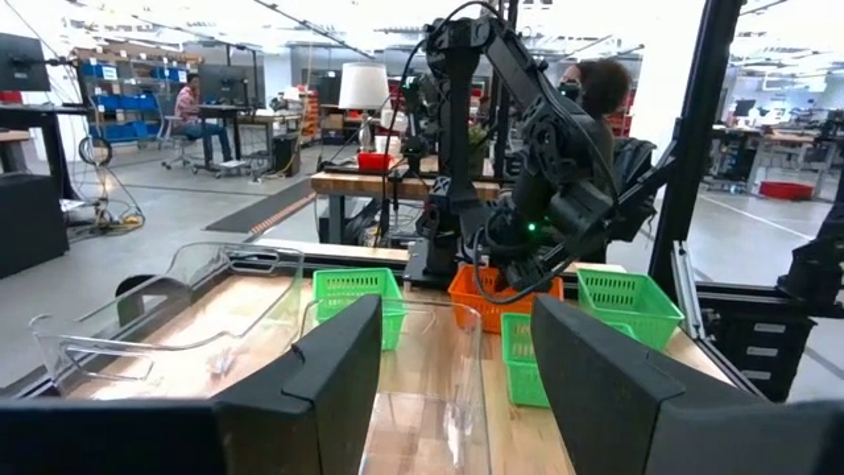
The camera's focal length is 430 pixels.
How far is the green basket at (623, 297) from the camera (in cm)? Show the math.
Actual size ≈ 16.0 cm
Edges: (576, 272), (676, 326)
Size in pixels = √((676 - 576)² + (326 - 272)²) = 114 px
Depth = focal length × actual size / size in pixels = 430 × 16.0 / 114 = 60.4 cm
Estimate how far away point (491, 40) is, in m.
0.584
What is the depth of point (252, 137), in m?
5.733
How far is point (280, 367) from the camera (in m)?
0.067
